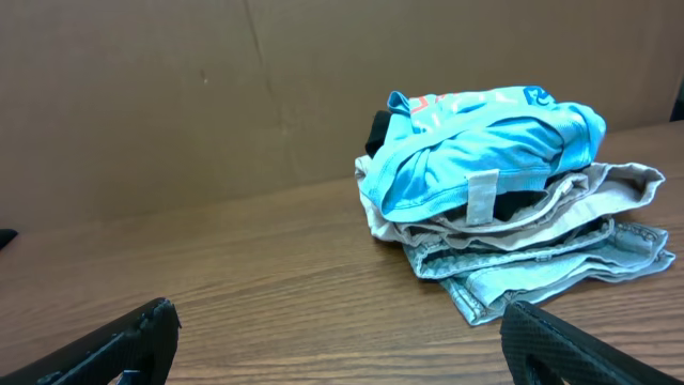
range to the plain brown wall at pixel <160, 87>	56.4cm.
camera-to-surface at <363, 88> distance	56.0cm.
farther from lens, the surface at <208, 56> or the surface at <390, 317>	The surface at <208, 56>.
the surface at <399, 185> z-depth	33.2cm.
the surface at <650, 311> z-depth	27.4cm.
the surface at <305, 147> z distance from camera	61.3cm.
